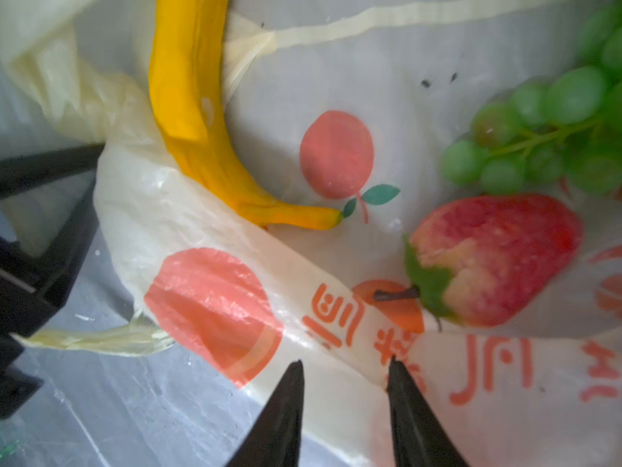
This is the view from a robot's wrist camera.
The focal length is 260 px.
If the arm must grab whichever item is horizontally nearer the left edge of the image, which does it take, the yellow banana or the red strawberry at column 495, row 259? the yellow banana
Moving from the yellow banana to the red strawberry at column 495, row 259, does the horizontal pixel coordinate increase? yes
